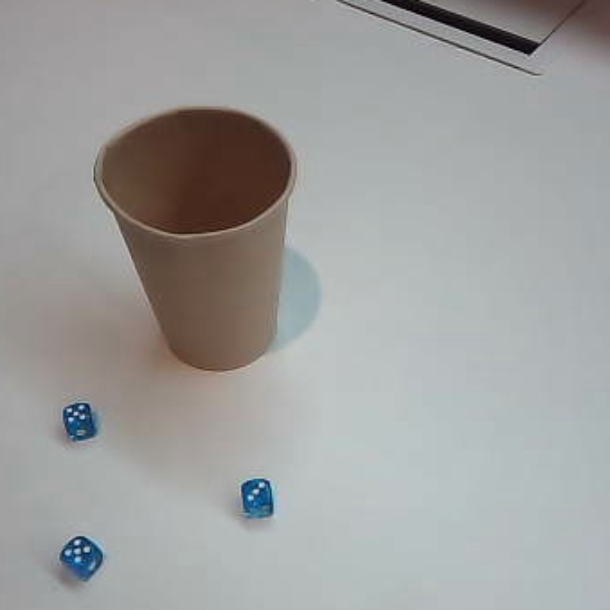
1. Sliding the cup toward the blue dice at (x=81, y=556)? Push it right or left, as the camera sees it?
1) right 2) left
2
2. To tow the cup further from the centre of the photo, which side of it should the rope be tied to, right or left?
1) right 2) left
2
